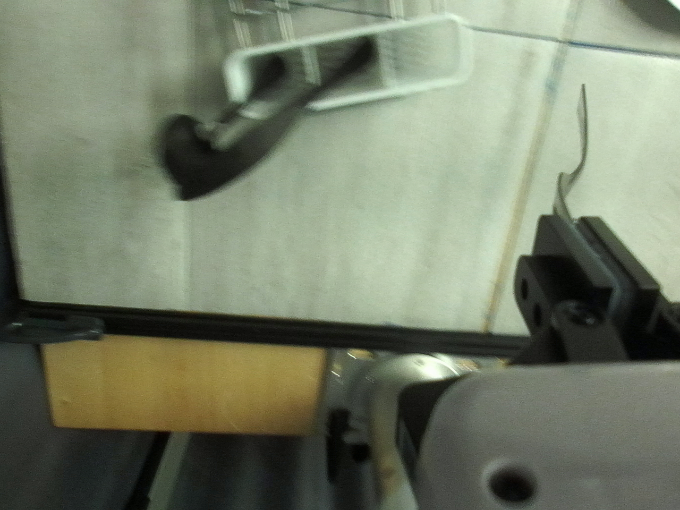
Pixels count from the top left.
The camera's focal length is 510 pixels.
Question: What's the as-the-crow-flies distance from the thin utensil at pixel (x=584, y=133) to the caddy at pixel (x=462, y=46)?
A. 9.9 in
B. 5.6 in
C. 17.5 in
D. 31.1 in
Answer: B

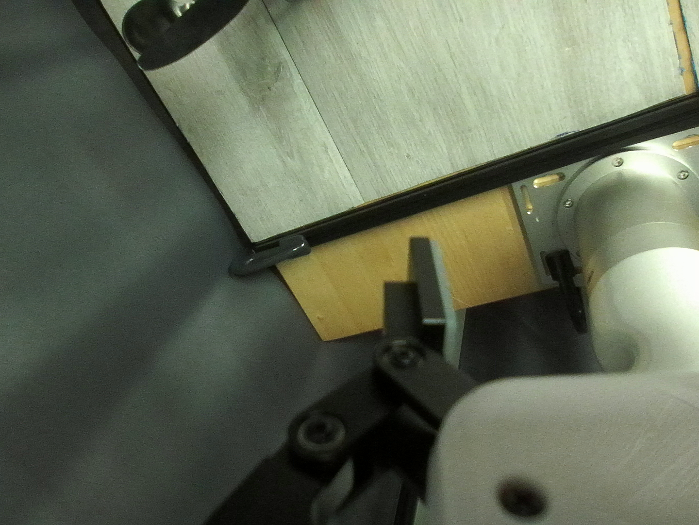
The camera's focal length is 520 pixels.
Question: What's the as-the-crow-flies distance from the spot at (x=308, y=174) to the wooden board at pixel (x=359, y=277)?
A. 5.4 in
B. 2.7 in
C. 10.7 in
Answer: A

